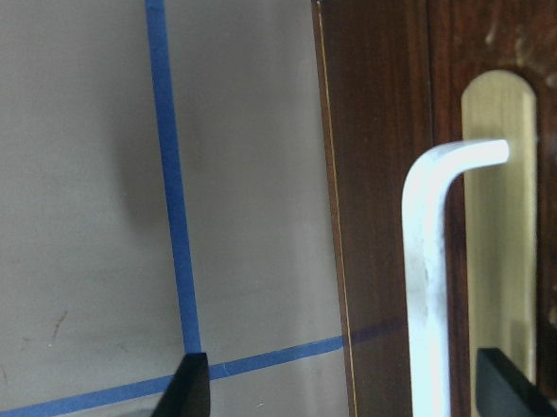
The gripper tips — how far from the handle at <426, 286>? Measured from the fingertips, the handle at <426, 286> is 4.8 centimetres away.
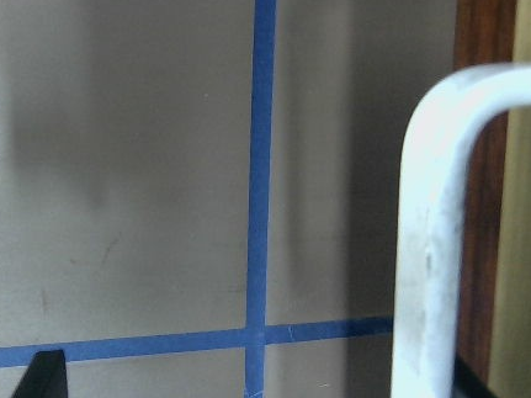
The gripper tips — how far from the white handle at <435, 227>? Measured from the fingertips, the white handle at <435, 227> is 6.5 centimetres away.
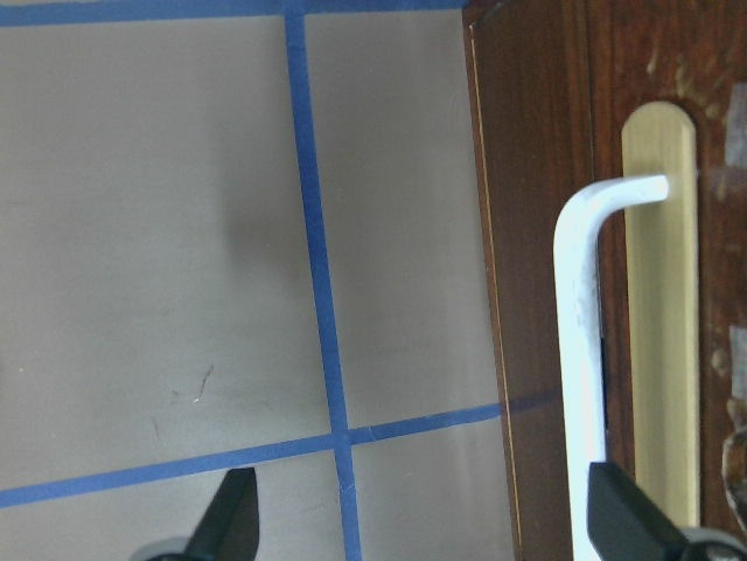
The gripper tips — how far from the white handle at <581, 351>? Measured from the fingertips, the white handle at <581, 351> is 6.3 centimetres away.
